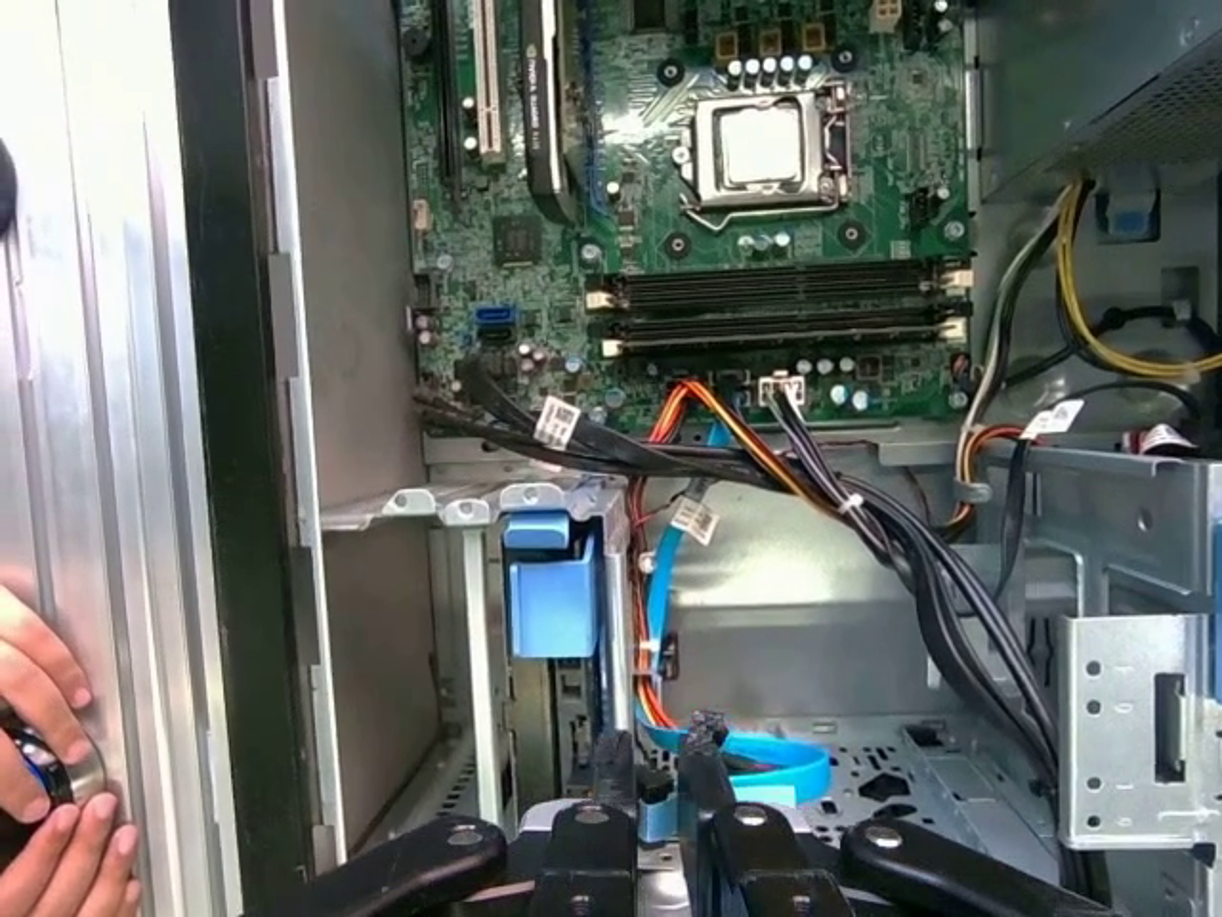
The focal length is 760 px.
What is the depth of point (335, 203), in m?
0.265
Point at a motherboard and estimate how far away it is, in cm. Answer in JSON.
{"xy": [663, 190], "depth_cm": 33.3}
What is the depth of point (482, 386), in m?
0.291
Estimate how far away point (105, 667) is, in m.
0.387
